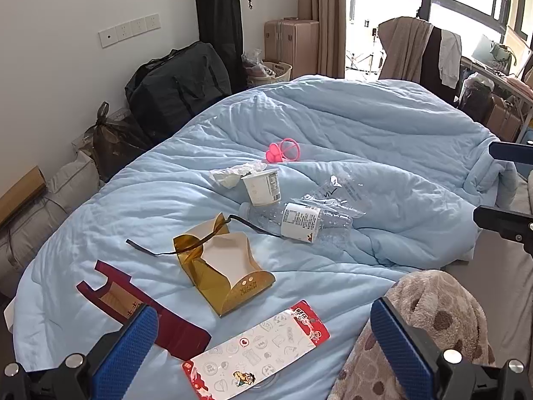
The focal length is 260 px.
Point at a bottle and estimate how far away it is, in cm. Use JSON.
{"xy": [313, 225], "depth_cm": 43.2}
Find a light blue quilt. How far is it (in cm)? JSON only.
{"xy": [424, 165], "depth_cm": 54.1}
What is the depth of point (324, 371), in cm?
32.1
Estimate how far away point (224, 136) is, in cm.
65.4
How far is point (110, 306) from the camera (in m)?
0.238
